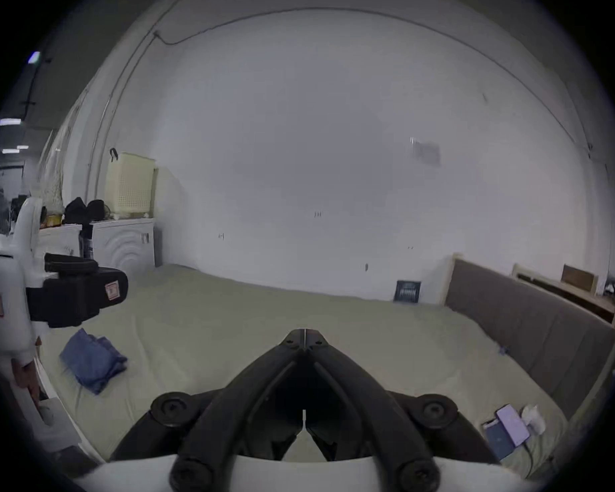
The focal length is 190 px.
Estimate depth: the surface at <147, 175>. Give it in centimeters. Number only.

109.5

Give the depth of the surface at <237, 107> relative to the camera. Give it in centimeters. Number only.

108.7

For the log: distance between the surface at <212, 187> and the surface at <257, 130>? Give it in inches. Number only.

19.6

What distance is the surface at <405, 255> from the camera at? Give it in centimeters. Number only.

107.4

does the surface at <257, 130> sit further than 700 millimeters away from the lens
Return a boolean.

True

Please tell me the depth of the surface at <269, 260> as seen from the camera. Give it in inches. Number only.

46.2

